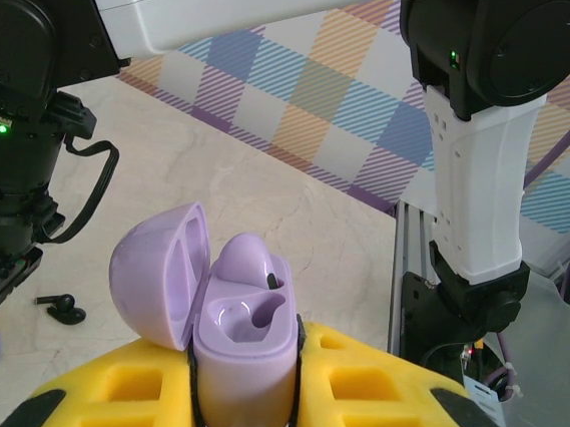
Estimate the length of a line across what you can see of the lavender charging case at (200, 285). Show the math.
Physical size ≈ 4.4 cm
Opposite edges: (149, 219), (292, 402)
Size in the image = √((292 - 149)² + (402 - 219)²) = 232 px
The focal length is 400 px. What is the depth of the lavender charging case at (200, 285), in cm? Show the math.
Distance = focal length · physical size / size in the image = 400 · 4.4 / 232 = 7.6 cm
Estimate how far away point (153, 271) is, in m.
0.07
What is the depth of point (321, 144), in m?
0.74
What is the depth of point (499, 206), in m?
0.31
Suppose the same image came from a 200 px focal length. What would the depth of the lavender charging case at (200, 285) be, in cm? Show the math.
Distance = focal length · physical size / size in the image = 200 · 4.4 / 232 = 3.8 cm
